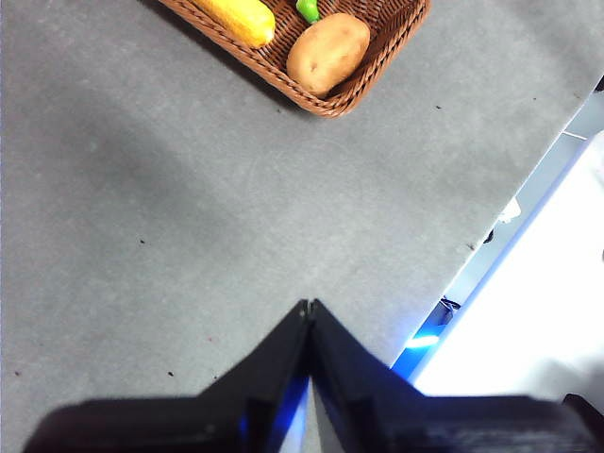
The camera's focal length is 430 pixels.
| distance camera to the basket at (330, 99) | 41 centimetres |
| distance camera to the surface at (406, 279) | 43 centimetres |
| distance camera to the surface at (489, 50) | 52 centimetres |
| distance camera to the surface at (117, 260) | 40 centimetres |
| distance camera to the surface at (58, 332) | 37 centimetres |
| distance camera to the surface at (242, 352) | 39 centimetres |
